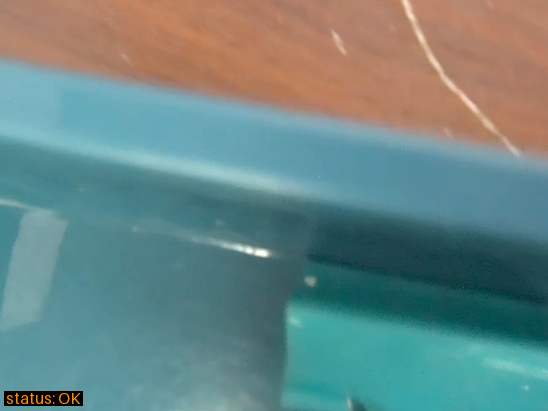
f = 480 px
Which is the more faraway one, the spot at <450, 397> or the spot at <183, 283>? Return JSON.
{"result": "spot at <183, 283>"}
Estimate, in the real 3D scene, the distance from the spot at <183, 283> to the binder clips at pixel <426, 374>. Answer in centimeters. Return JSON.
{"result_cm": 5.3}
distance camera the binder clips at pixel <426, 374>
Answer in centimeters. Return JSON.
{"result_cm": 8.4}
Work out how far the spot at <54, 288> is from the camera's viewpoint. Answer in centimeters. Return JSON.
{"result_cm": 11.0}
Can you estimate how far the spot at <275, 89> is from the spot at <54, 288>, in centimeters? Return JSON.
{"result_cm": 6.3}
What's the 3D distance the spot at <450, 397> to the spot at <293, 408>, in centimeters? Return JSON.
{"result_cm": 3.4}
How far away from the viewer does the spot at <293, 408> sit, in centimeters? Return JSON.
{"result_cm": 10.3}
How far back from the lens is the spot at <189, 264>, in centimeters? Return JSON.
{"result_cm": 10.6}
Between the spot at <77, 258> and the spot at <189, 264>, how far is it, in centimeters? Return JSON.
{"result_cm": 2.5}
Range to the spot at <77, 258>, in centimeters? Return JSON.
{"result_cm": 10.9}
